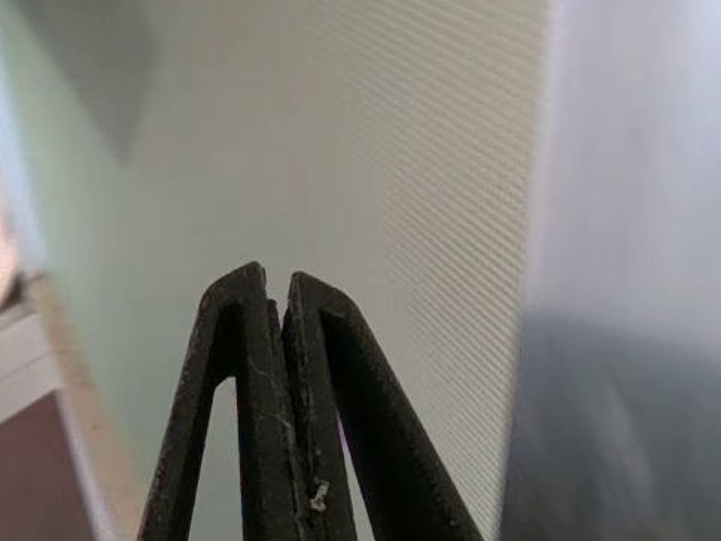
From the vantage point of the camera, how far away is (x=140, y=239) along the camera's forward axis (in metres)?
0.523

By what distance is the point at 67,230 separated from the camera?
1.998 feet

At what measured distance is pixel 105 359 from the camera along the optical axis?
25.31 inches

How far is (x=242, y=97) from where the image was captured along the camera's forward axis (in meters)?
0.393

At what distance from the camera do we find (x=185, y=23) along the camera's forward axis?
0.407 metres

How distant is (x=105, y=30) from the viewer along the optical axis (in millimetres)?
463

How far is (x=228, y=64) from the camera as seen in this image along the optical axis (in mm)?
392

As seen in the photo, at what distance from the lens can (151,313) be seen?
55.4 cm

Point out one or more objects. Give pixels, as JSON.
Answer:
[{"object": "door", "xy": [312, 87]}]
